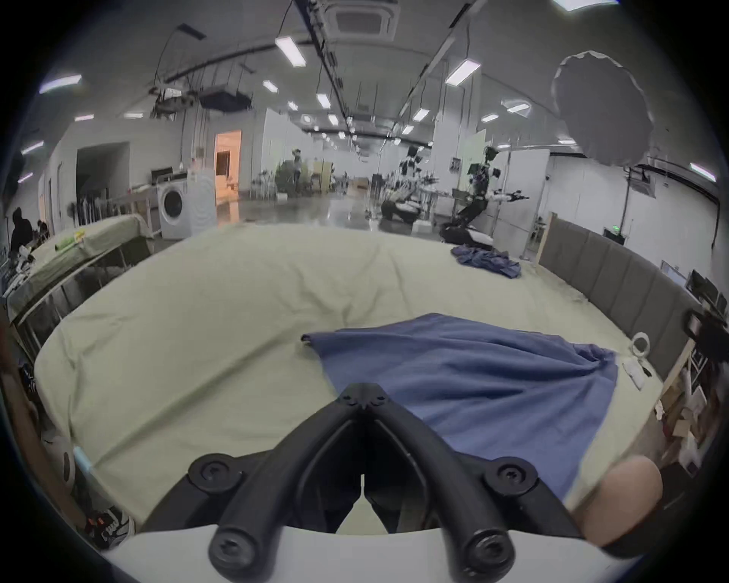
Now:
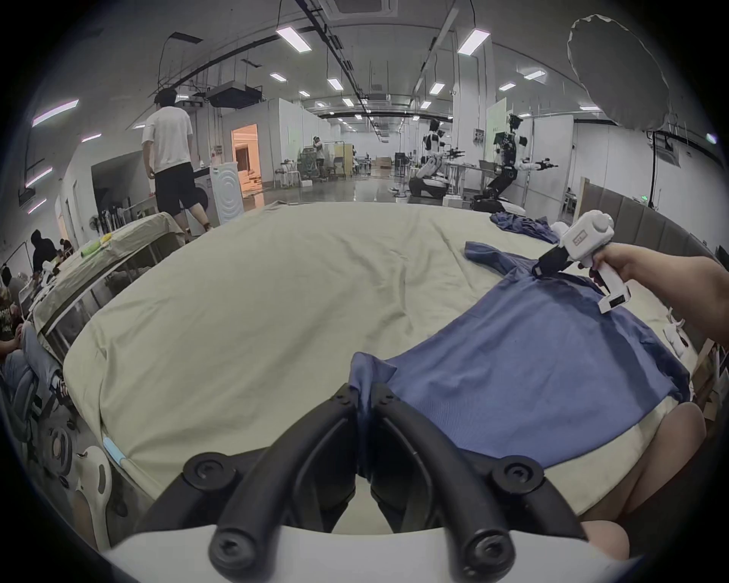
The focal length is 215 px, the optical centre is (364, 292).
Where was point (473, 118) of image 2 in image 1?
[452, 147]
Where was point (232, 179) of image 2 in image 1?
[208, 186]
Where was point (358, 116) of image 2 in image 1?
[341, 134]
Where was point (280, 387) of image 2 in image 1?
[223, 415]
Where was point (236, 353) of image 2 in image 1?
[188, 380]
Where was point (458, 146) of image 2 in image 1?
[433, 173]
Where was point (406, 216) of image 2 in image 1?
[366, 247]
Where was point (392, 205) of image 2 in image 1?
[356, 233]
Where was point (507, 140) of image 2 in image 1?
[480, 171]
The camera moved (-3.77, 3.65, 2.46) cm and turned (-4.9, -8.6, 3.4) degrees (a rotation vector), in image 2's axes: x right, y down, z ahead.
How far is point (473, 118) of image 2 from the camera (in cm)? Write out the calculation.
Same point in image 1: (452, 147)
Lens distortion: too large to triangulate
Depth by eye: about 410.4 cm
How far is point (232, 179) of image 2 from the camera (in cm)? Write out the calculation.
Same point in image 1: (208, 186)
Lens distortion: too large to triangulate
Depth by eye: about 217.2 cm
